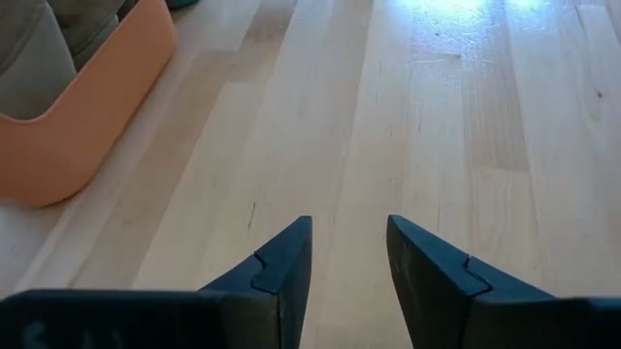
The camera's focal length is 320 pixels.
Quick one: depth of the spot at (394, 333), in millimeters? 201 millimeters from the camera.
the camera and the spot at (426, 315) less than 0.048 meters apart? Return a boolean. false
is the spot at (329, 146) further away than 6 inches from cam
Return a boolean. true
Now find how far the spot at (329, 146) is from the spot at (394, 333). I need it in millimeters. About 152 millimeters.
